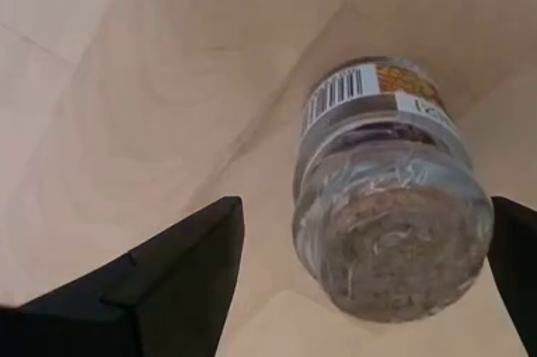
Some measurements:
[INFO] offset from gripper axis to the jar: right 1 millimeter, up 21 millimeters
